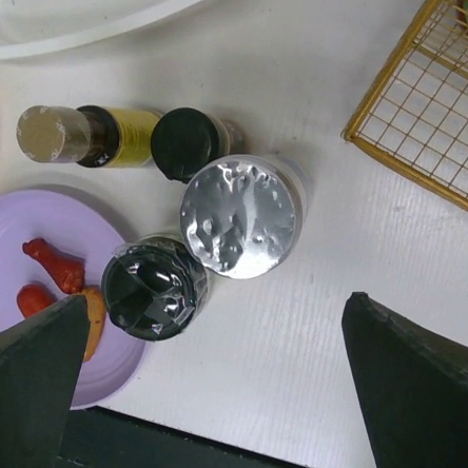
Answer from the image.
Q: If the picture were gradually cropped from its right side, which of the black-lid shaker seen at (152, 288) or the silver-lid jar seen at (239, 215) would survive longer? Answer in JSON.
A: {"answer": "the black-lid shaker"}
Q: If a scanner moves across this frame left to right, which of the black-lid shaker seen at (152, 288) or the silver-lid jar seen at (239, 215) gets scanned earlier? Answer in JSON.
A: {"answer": "the black-lid shaker"}
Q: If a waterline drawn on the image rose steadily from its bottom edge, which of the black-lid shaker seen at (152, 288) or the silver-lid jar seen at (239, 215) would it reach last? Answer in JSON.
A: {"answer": "the silver-lid jar"}
